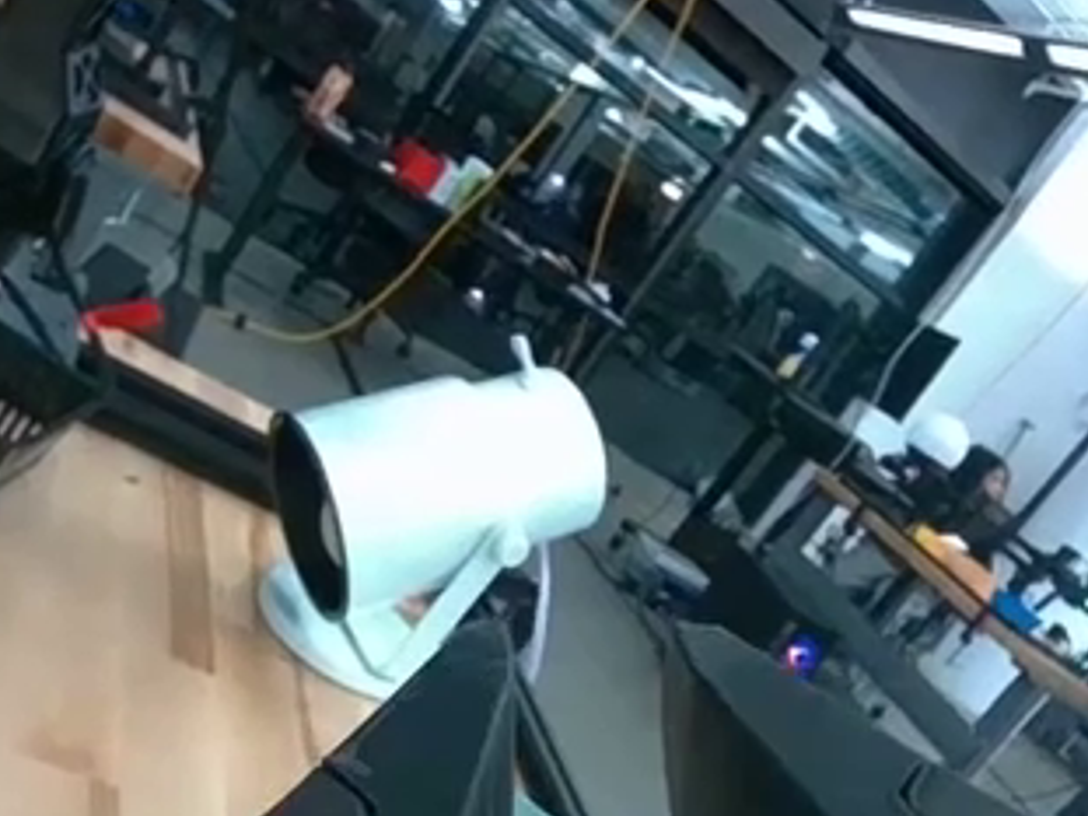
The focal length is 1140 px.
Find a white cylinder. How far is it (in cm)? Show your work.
Position in the image: (442, 460)
Opposite edges: (286, 521), (602, 445)
Size in the image = sqrt((602 - 286)**2 + (521 - 445)**2) = 325 px
Real size ~ 17.0 cm
Distance = focal length * real size / size in the image = 1140 * 17.0 / 325 = 59.6 cm
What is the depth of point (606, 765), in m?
2.807
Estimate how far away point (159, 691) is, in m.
0.478
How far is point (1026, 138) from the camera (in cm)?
452.6
